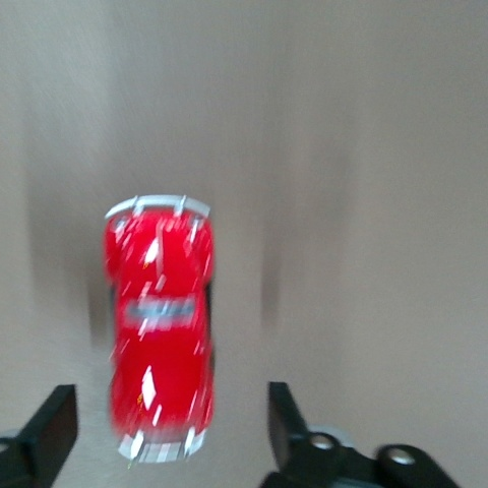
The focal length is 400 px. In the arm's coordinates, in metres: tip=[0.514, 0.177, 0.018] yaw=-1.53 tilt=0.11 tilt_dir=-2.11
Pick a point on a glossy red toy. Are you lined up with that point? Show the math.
Glossy red toy: at (158, 234)
Where the gripper would land: (173, 397)
Gap right in the image ≈ -0.004 m
Gap up in the image ≈ 0.069 m
Image right, in the arm's axes = (cos(yaw), sin(yaw)) = (cos(-1.53), sin(-1.53)) = (0.041, -0.999)
Image up, in the arm's axes = (-sin(yaw), cos(yaw)) = (0.999, 0.041)
Move = gap right × image right + gap up × image up = -0.004 × (0.041, -0.999) + 0.069 × (0.999, 0.041) = (0.069, 0.007) m
New position = tip + move = (0.514, 0.177) + (0.069, 0.007) = (0.583, 0.184) m
Distance to move = √(0.069² + 0.007²) = 0.069 m
Lined up (within 0.02 m)? 0.069 ≥ 0.02, so no
